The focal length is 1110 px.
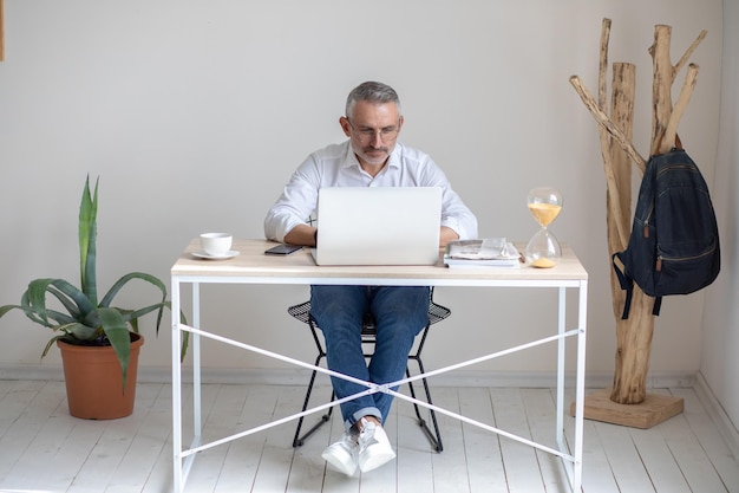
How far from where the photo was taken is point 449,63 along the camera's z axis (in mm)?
4410

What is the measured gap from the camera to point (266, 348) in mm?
4648

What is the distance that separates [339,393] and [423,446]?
53 cm

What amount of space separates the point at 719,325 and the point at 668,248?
0.62 m

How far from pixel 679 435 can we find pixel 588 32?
1.58 meters

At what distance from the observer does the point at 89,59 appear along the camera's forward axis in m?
4.45

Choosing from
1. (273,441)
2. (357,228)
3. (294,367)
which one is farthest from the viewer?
(294,367)

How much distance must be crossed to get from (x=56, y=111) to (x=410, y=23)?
4.82 feet

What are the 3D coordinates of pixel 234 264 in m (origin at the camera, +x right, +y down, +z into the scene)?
(-0.40, 0.05, 3.28)

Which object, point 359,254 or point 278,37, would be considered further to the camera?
point 278,37

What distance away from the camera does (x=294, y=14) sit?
14.4ft

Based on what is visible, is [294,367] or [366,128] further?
[294,367]

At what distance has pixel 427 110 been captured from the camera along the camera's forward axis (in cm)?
445

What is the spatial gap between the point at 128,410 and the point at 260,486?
89cm

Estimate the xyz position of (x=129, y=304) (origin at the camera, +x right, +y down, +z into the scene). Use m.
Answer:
(-1.01, 0.24, 4.65)

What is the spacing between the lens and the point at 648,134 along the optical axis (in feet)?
14.5

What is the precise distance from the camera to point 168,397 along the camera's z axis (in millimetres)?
4430

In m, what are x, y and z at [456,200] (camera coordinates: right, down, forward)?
(0.30, -0.16, 3.83)

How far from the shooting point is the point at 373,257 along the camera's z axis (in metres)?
3.26

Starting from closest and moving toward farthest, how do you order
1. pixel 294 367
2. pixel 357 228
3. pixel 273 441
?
pixel 357 228 → pixel 273 441 → pixel 294 367

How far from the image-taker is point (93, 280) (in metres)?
4.11

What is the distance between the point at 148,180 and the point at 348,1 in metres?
1.08

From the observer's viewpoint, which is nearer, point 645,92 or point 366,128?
point 366,128
